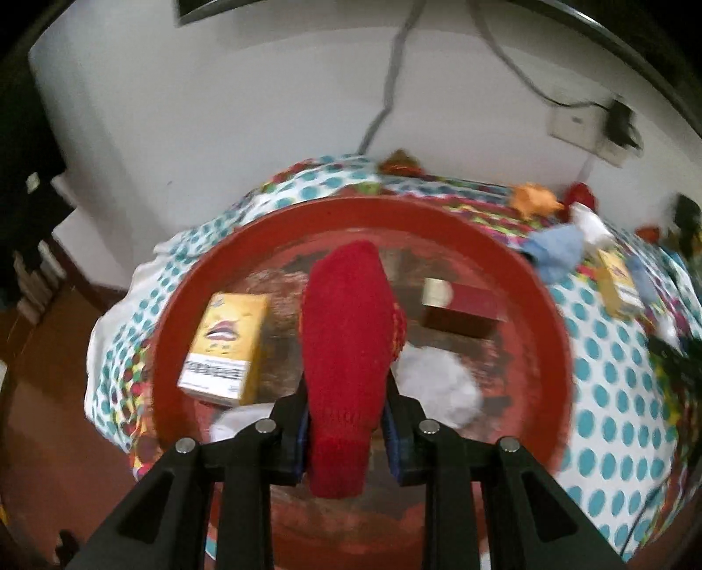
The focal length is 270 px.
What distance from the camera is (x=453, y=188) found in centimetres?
34.9

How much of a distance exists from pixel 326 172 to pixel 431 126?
0.173m

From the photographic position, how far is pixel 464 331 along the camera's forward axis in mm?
199

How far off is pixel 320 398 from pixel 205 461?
43mm

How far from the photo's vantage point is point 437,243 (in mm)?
269

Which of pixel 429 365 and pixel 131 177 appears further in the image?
pixel 131 177

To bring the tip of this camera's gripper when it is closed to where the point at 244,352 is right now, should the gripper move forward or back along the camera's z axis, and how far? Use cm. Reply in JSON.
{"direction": "forward", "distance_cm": 4.1}

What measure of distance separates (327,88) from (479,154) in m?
0.247

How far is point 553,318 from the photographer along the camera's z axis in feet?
0.544

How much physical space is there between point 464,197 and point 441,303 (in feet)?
0.747

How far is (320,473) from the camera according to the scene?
0.253ft

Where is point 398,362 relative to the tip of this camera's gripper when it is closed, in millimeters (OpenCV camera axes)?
(33, 3, 36)

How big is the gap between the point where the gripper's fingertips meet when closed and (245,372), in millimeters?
74

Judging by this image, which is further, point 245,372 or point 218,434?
point 245,372

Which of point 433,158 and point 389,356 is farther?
point 433,158

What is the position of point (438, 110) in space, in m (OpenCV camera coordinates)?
(0.130, -0.274, 0.296)

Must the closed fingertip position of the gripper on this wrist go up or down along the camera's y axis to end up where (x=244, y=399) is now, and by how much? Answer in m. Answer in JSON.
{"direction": "down", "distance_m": 0.028}

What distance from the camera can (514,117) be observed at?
26.3 centimetres

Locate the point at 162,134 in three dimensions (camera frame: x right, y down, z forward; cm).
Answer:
(-38.2, -34.9, 37.9)

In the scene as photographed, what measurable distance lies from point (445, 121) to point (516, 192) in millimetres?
143

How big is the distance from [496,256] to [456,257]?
0.045m

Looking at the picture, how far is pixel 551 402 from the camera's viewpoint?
0.464 feet

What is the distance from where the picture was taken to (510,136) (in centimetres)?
28.9

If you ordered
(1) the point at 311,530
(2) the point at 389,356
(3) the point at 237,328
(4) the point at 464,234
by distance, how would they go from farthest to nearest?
(4) the point at 464,234 > (3) the point at 237,328 > (1) the point at 311,530 > (2) the point at 389,356

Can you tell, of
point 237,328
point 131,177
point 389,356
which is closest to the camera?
point 389,356

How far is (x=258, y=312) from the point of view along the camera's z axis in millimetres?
192

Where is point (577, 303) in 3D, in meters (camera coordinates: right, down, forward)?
(0.250, 0.001, 0.213)
